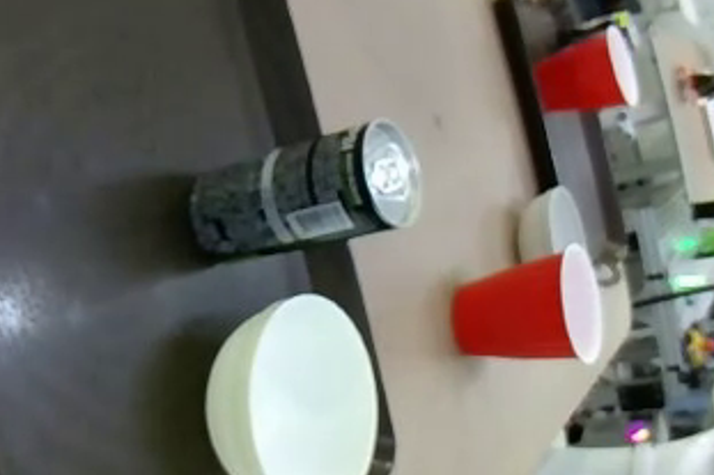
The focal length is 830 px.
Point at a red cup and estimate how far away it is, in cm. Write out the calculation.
Location: (538, 308)
Endpoints: (524, 356), (530, 263)
Size in the image = √((530 - 524)² + (356 - 263)²) = 93 px
Real size ≈ 7.6 cm
Distance from the camera = focal length × real size / size in the image = 830 × 7.6 / 93 = 67.8 cm
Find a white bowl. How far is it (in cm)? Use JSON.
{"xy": [292, 386], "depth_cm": 40.4}
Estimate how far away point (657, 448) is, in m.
1.093
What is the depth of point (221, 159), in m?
0.467
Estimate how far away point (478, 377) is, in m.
0.717
